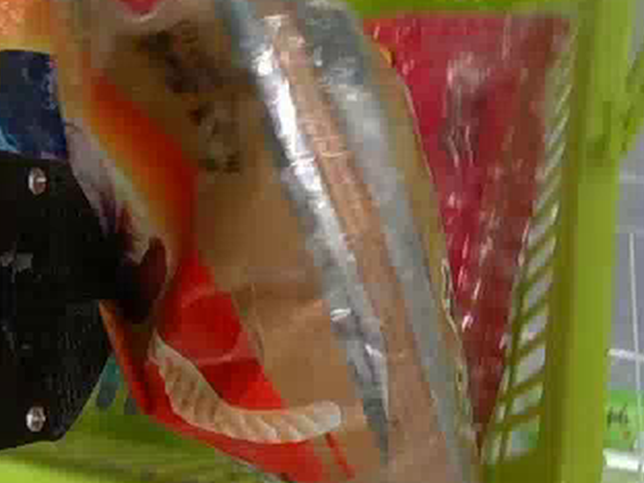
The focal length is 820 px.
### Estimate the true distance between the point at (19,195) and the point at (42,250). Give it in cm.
1.2 cm.

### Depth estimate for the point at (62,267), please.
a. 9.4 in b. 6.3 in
b

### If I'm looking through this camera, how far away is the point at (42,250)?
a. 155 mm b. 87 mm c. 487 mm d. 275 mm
a

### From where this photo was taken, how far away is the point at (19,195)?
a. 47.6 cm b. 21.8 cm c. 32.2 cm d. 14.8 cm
d

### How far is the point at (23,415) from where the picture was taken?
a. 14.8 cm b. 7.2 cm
a

